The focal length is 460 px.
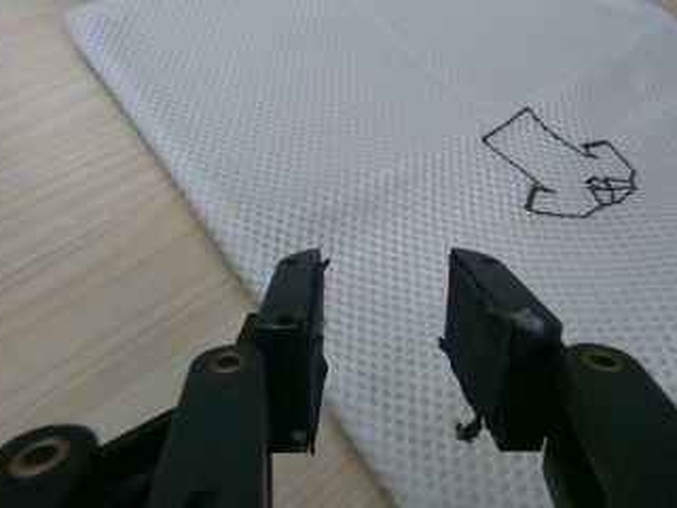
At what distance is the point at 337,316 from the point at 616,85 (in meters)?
0.197

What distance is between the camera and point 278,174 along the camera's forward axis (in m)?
0.196

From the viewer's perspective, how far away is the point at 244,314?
16.3 cm

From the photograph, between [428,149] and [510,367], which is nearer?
[510,367]

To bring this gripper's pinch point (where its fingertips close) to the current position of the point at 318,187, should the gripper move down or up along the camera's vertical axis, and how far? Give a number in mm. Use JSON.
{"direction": "up", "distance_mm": 36}

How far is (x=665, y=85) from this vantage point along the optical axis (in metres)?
0.237

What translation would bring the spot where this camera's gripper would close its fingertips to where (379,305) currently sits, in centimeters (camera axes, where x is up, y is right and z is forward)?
(-1.1, 0.3, 5.4)

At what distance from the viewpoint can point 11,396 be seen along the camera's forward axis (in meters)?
0.144

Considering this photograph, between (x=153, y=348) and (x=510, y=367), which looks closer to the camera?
(x=510, y=367)

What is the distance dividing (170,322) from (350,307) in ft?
0.206

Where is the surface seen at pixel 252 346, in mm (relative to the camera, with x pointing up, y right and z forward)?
(-15, -14, 76)

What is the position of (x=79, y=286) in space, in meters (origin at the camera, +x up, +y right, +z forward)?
(-0.012, -0.092, 0.165)

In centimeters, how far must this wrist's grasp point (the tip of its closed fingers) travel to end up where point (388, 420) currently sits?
5.5

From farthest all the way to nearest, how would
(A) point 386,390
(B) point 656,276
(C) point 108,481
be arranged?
(B) point 656,276
(A) point 386,390
(C) point 108,481

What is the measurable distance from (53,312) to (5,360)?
2.0cm

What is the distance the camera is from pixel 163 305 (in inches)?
6.42

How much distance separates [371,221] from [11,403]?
136 millimetres

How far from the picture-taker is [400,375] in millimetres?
153

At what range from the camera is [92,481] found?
5.6 cm

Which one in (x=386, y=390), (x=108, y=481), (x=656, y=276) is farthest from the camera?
(x=656, y=276)

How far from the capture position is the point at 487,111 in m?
0.225

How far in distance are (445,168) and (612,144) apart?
0.280 ft

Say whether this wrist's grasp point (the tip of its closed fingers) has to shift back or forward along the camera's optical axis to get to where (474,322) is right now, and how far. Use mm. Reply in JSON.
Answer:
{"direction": "back", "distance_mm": 31}

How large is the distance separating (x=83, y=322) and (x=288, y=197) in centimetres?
8.7

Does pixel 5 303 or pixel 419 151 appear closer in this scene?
pixel 5 303

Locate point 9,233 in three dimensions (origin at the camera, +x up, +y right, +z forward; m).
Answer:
(0.008, -0.124, 0.175)

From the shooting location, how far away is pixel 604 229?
0.190 m
